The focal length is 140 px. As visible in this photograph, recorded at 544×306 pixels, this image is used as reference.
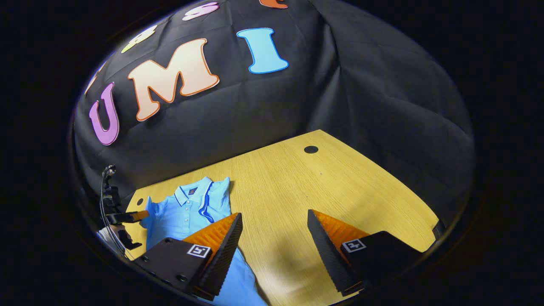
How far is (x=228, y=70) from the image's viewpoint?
39.7 centimetres

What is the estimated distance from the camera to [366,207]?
9.53 inches

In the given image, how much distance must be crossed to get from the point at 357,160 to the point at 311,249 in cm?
33.2

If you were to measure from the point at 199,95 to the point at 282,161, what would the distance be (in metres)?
0.420

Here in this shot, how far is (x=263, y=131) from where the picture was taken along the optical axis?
56.8 centimetres

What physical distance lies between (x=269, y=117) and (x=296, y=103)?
0.144m

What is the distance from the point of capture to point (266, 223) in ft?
0.915

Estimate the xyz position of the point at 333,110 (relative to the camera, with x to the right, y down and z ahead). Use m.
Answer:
(0.324, -0.277, 0.631)

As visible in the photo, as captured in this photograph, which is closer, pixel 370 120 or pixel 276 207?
pixel 276 207

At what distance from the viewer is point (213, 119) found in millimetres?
469

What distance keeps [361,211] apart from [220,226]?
11.53 inches

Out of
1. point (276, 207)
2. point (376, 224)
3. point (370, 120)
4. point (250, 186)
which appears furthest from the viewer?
point (370, 120)

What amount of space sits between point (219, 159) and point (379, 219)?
2.007 ft

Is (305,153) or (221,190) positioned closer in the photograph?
(221,190)

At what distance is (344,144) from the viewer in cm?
47.9

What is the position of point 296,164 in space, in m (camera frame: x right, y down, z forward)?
(0.078, 0.031, 0.447)

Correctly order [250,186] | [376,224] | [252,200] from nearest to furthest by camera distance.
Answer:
[376,224] → [252,200] → [250,186]

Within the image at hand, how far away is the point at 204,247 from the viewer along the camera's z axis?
6.4 cm

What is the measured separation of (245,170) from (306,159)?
22.0 centimetres

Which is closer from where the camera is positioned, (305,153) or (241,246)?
(241,246)

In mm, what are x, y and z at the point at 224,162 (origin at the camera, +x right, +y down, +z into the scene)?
(-207, 32, 556)

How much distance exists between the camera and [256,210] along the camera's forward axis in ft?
1.046

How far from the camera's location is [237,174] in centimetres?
47.0
